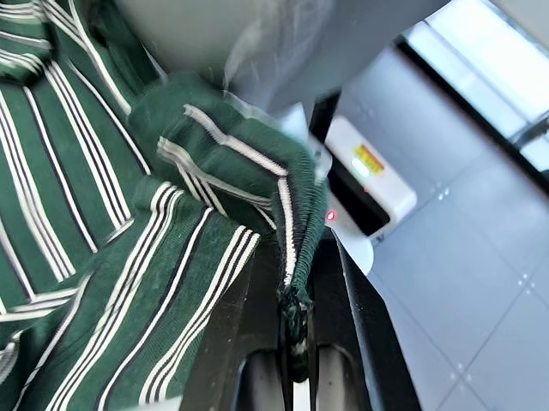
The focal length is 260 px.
Question: Say whether the point at (387, 346) is located less than 4 inches from the camera that shot this. Answer yes or no.
Answer: yes

Question: The point at (260, 310) is how far from the camera? Measure in inches. Digits only.
Answer: 2.4

Question: Can you tell me which is farther away, the point at (208, 247) or the point at (304, 218)?
Answer: point at (208, 247)

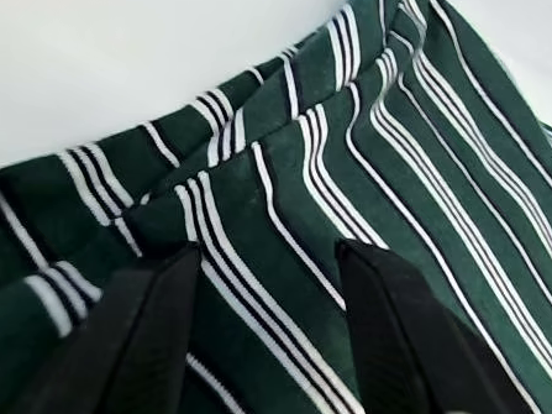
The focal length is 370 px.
Question: Say whether the point at (418, 68) is located less than 2.7 inches from the camera that shot this. Answer yes or no.
Answer: no

Question: The point at (131, 148) is how far from the camera? Measure in inches. Digits only.
Answer: 4.3

Question: Can you tell me which is farther away, the point at (220, 258) or the point at (521, 284)?
Answer: point at (521, 284)

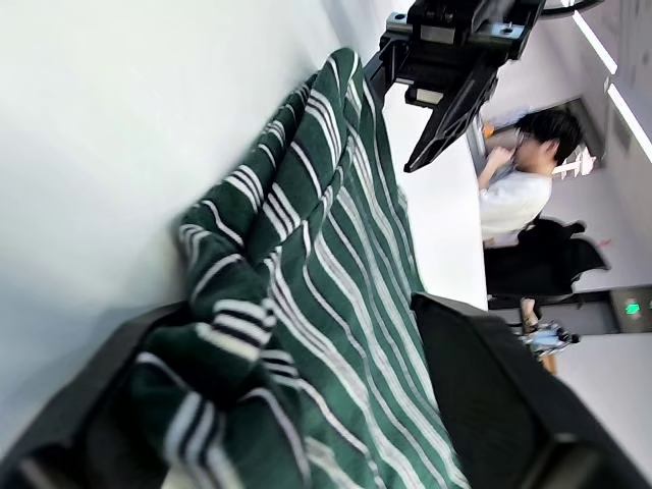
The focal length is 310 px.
Question: Say whether the point at (274, 141) is located less than 3.4 inches from the camera that shot this. Answer yes or no.
Answer: no

Question: The point at (459, 102) is how far from the camera? Measure in inches. Digits only.
Answer: 7.5

Question: Can you tell me which is farther away, the point at (33, 148) or the point at (433, 59)?
Answer: point at (433, 59)

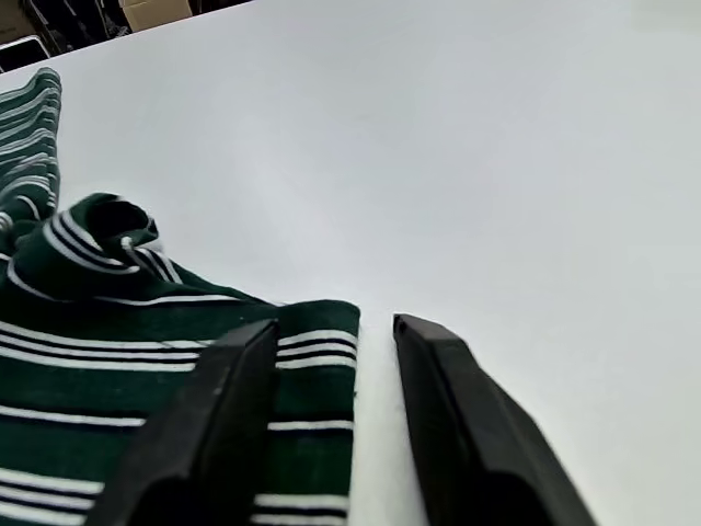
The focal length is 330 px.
Question: Say whether the point at (105, 469) is located less than 6 inches from the camera that shot this. Answer yes or no.
Answer: yes

Question: The point at (552, 238) is how far from the camera? Measure in inches. Digits only.
Answer: 4.9

Question: Can you tell me which is farther away, the point at (391, 279) or the point at (208, 359)?
Answer: point at (391, 279)

